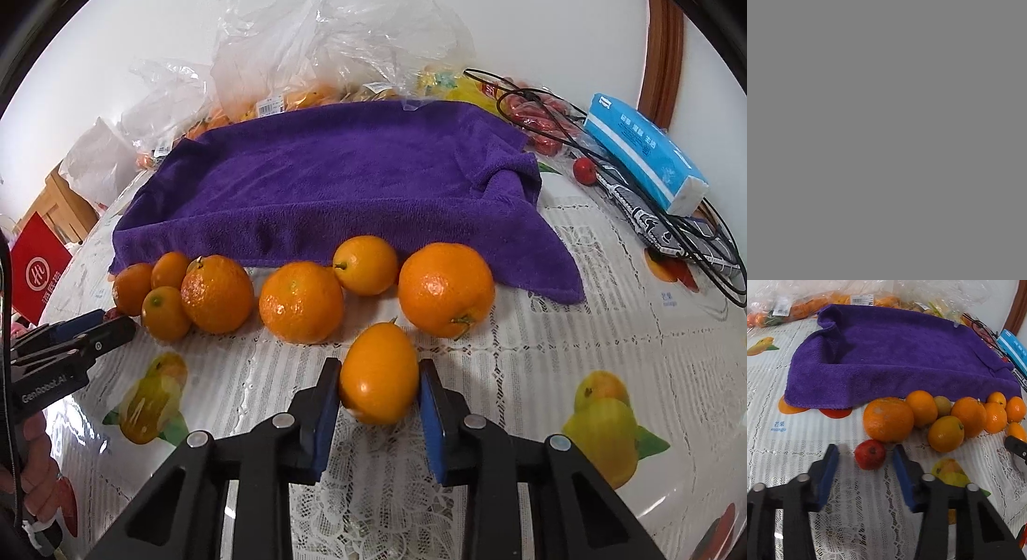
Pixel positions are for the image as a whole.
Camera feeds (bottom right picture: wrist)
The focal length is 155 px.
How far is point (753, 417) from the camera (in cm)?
13.5
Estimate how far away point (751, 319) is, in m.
0.25
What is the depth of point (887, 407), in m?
0.12
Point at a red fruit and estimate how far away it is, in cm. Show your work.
Pixel: (870, 453)
Opposite edges: (854, 454), (886, 454)
Size in pixels = 886 - 854 = 32 px
Actual size ~ 2.4 cm
Distance = focal length * actual size / size in pixels = 155 * 2.4 / 32 = 11.6 cm
